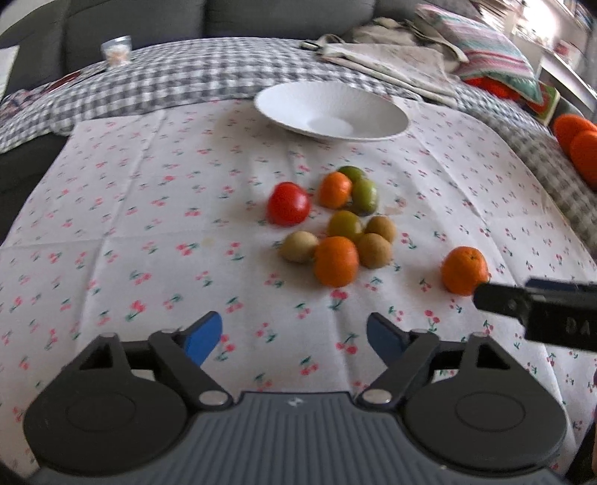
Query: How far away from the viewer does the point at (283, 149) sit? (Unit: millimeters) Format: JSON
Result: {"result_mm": 318}
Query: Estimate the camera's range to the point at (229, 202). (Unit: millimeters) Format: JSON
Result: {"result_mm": 257}
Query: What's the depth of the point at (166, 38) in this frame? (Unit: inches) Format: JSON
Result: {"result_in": 25.4}
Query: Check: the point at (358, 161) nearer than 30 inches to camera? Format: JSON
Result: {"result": true}
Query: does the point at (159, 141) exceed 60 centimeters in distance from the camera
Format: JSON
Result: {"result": false}
